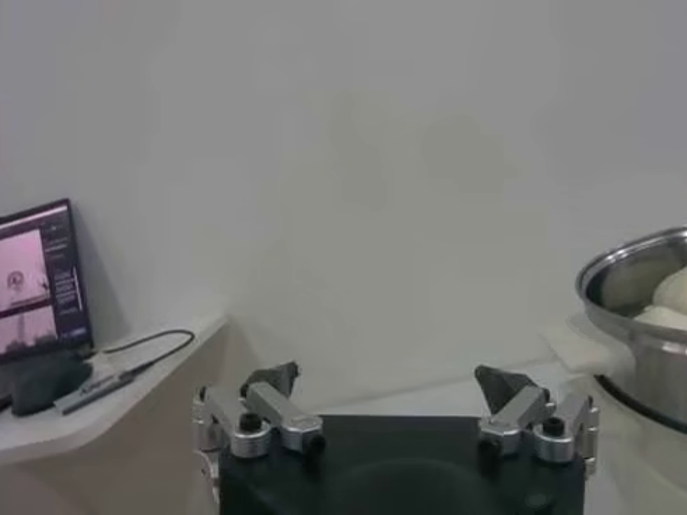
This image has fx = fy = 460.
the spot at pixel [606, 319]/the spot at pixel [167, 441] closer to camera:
spot at pixel [606, 319]
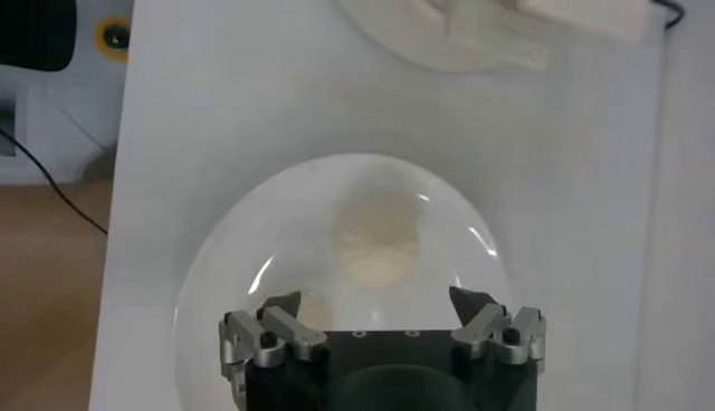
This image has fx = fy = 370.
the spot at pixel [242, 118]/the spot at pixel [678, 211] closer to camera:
spot at pixel [242, 118]
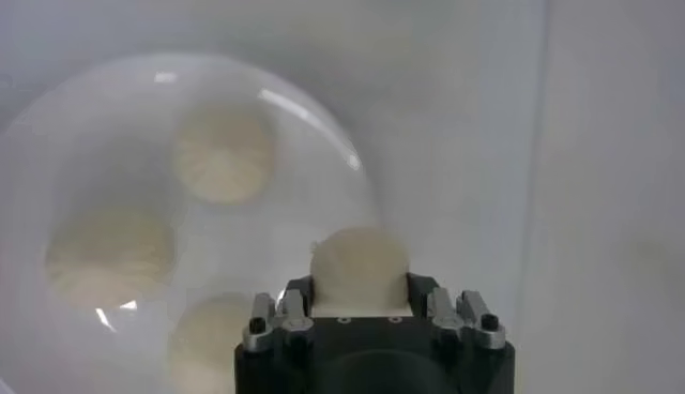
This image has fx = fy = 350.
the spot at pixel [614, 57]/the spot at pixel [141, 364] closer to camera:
spot at pixel [141, 364]
